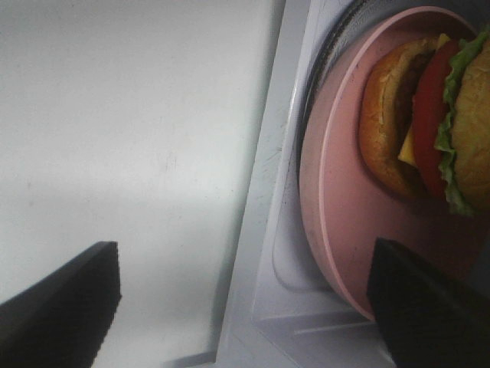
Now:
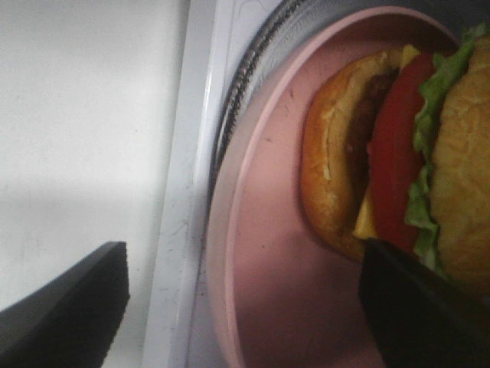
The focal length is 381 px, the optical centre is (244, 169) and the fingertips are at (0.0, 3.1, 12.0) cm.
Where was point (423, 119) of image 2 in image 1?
[450, 82]
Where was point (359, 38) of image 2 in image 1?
[407, 29]
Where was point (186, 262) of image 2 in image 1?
[279, 176]
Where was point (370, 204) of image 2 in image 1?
[412, 137]
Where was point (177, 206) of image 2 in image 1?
[271, 140]
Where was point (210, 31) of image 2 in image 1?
[305, 17]
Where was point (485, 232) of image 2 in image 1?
[484, 154]
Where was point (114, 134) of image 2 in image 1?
[224, 89]
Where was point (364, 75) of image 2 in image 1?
[411, 53]
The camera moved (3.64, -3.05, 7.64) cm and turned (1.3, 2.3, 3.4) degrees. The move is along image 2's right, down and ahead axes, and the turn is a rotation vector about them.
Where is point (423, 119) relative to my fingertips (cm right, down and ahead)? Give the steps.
In image 1: (450, 82)
Lens distortion: small
Without the rotation = (450, 82) rotated by (-1.3, -2.3, -3.4) degrees = (425, 81)
Parallax in y = 81 − 119 = -38 px
Pixels from centre = 81 − 169 = -88 px
Depth = (focal length × move down − pixels from centre × move ahead) / parallax = (381 × (-3.05) − (-88) × 7.64) / (-38) = (-1162.05 − (-672.32)) / (-38) = -489.73 / (-38) = 12.9 cm
Right of the camera = (x − centre x) × depth / focal length = (423 − 244) × 12.9 / 381 = 6.1 cm
Down from the camera = (y − centre y) × depth / focal length = (119 − 169) × 12.9 / 381 = -1.7 cm
Offset = (right, down, depth) − fingertips = (6.1, -1.7, 12.9) − (0.0, 3.1, 12.0) = (6.1, -4.8, 0.9) cm
Between the fingers? no
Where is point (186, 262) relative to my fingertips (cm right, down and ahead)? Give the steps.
In image 1: (279, 176)
Lens distortion: small
Without the rotation = (279, 176) rotated by (-1.3, -2.3, -3.4) degrees = (264, 183)
Parallax in y = 183 − 262 = -79 px
Pixels from centre = 183 − 169 = 14 px
Depth = (focal length × move down − pixels from centre × move ahead) / parallax = (381 × (-3.05) − 14 × 7.64) / (-79) = (-1162.05 − 106.96) / (-79) = -1269.01 / (-79) = 16.1 cm
Right of the camera = (x − centre x) × depth / focal length = (186 − 244) × 16.1 / 381 = -2.5 cm
Down from the camera = (y − centre y) × depth / focal length = (262 − 169) × 16.1 / 381 = 3.9 cm
Offset = (right, down, depth) − fingertips = (-2.5, 3.9, 16.1) − (0.0, 3.1, 12.0) = (-2.5, 0.8, 4.1) cm
Between the fingers? no
